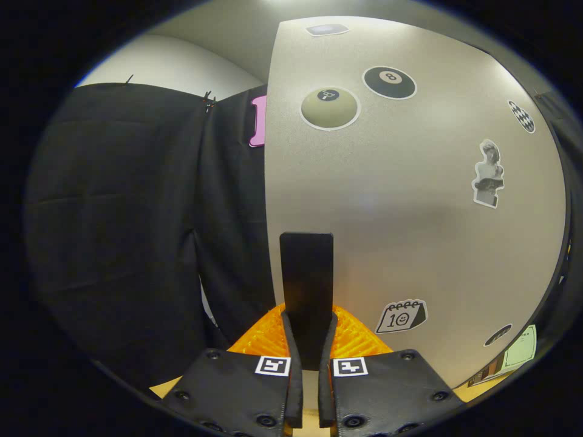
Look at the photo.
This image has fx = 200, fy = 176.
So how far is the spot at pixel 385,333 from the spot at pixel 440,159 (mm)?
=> 160 mm
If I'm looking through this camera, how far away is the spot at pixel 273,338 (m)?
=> 0.081 m
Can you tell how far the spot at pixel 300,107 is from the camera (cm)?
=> 12.1 cm
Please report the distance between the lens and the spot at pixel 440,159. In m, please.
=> 0.098 m
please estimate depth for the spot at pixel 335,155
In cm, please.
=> 11.8 cm
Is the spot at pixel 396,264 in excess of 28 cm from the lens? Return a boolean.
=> False
